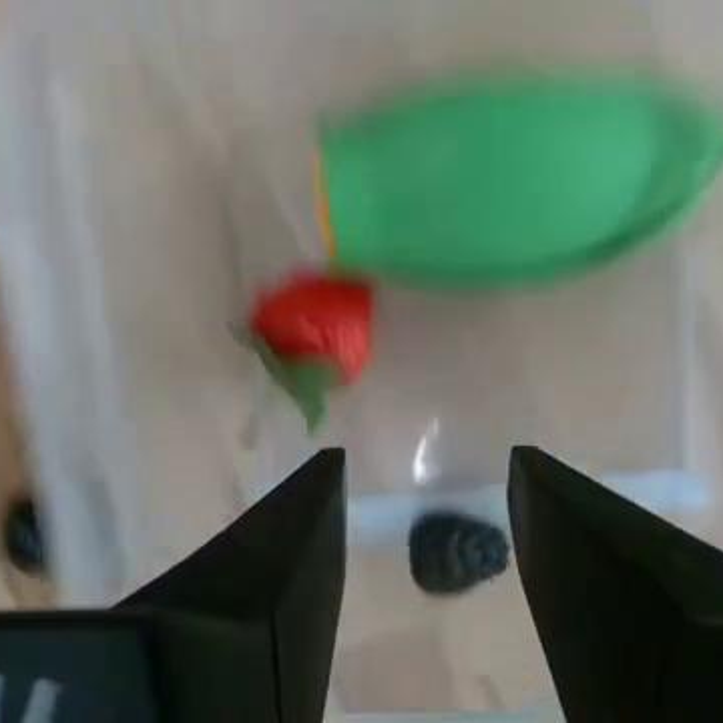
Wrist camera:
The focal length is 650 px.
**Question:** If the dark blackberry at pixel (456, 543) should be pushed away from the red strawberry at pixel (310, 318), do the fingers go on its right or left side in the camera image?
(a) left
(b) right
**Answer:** (a) left

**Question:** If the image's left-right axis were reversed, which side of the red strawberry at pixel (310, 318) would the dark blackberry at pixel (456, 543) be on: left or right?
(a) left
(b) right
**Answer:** (a) left

